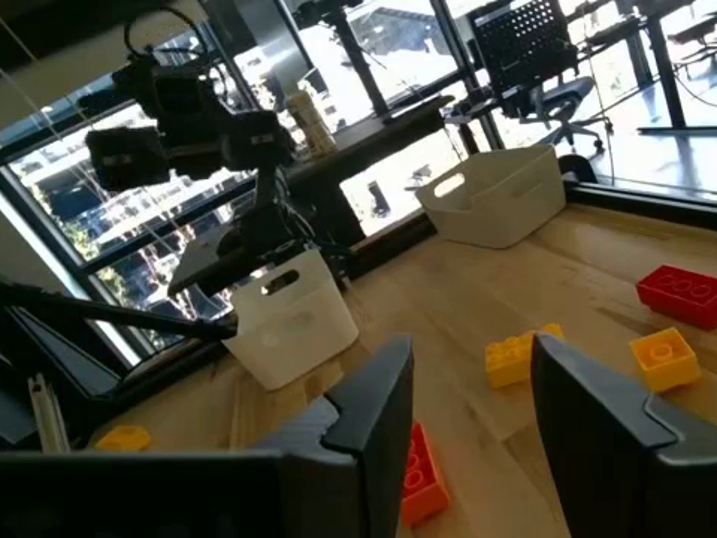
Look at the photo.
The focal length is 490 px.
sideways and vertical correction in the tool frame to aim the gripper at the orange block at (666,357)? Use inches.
Right: 5.4 inches, then down: 4.0 inches.

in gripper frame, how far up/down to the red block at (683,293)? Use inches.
Down: 3.2 inches.

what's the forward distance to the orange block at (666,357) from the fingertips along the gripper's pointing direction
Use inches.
6.7 inches.

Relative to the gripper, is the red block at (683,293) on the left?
Nope.

